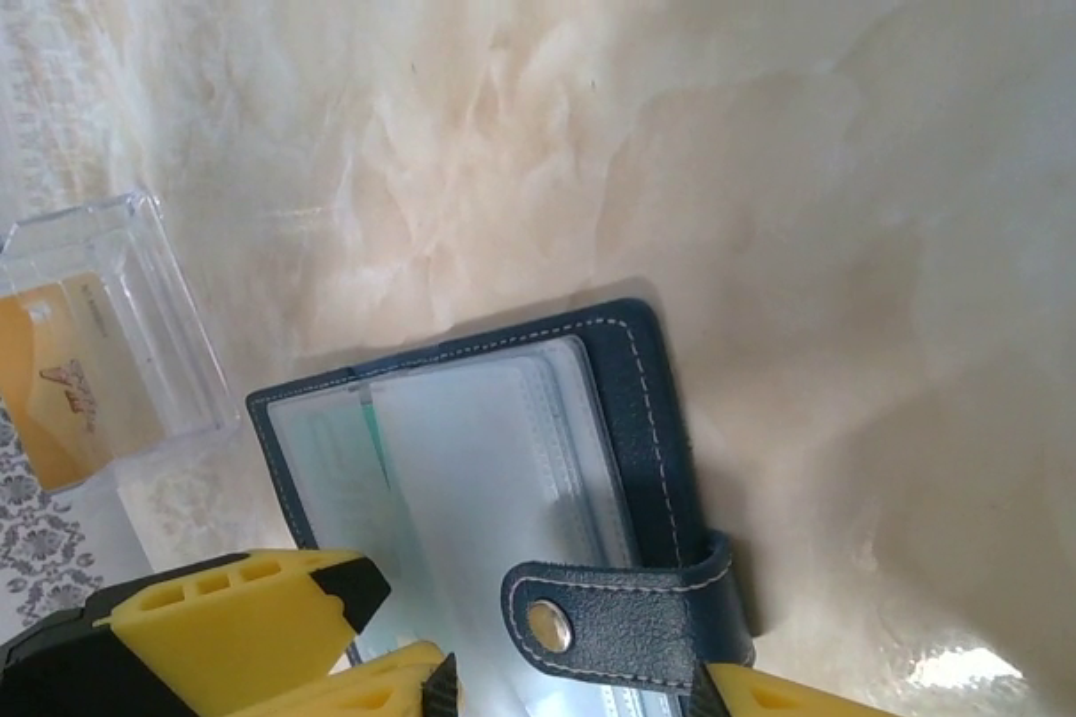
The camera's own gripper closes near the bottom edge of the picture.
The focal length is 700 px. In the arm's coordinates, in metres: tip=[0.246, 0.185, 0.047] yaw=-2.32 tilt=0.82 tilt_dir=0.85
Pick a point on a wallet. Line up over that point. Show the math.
Wallet: pixel (506, 469)
Going straight down, the gripper lands at: (677, 620)
Offset right in the image ~ -0.049 m
Offset up in the image ~ 0.005 m
Image right, in the arm's axes = (cos(yaw), sin(yaw)) = (cos(-2.32), sin(-2.32)) = (-0.681, -0.732)
Image up, in the arm's axes = (-sin(yaw), cos(yaw)) = (0.732, -0.681)
Move = offset right * image right + offset up * image up = -0.049 * (-0.681, -0.732) + 0.005 * (0.732, -0.681) = (0.037, 0.032) m
Target = tip + move = (0.246, 0.185) + (0.037, 0.032) = (0.283, 0.217) m
Length of the move = sqrt(0.037**2 + 0.032**2) = 0.049 m
Already lined up (within 0.02 m)? 0.049 >= 0.02, so no
